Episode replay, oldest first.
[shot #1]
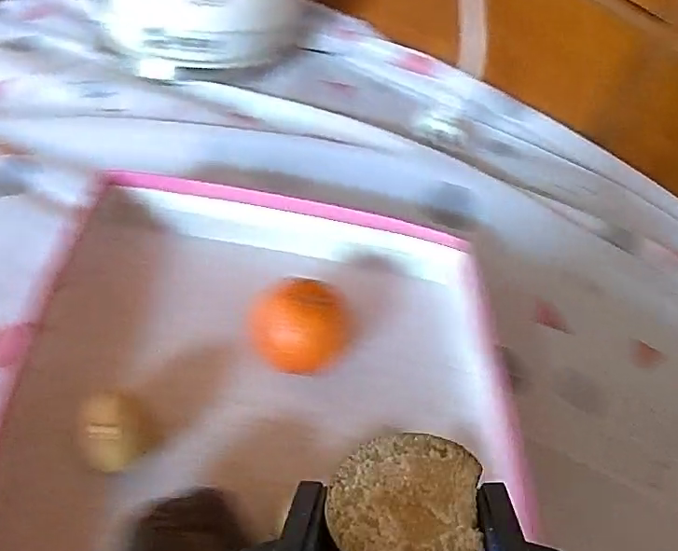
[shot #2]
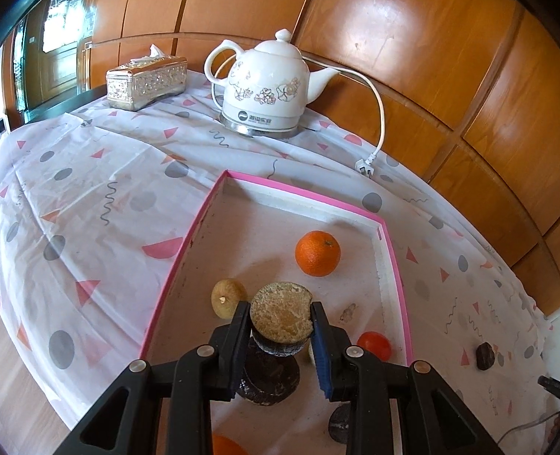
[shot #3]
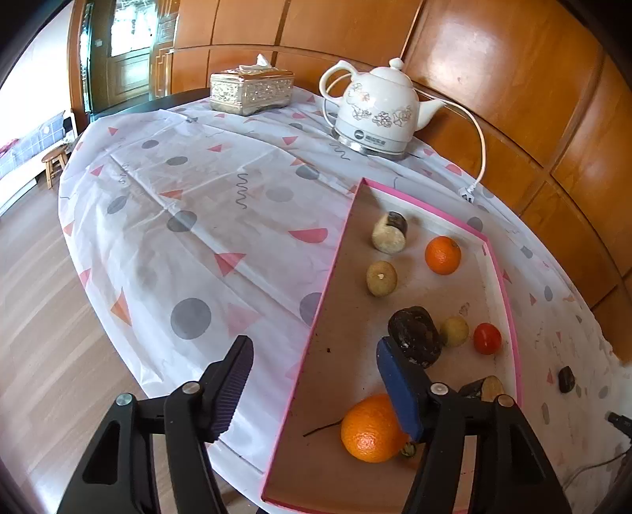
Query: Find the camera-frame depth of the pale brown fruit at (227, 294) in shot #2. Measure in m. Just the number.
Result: 0.145
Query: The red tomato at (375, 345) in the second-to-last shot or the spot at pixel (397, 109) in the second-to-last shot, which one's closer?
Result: red tomato at (375, 345) in the second-to-last shot
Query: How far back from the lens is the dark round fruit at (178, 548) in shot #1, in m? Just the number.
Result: 0.151
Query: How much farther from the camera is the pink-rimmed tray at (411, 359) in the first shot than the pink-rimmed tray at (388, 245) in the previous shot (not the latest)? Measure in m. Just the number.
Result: 0.039
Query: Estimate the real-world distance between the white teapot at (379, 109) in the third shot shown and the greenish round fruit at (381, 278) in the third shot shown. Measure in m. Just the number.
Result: 0.319
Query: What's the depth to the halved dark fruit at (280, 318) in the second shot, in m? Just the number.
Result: 0.097
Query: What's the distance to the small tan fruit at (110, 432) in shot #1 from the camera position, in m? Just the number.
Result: 0.178
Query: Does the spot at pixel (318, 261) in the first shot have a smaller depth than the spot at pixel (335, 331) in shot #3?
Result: no
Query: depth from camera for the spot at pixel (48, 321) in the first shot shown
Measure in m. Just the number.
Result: 0.213
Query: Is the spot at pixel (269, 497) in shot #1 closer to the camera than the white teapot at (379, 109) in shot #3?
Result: yes
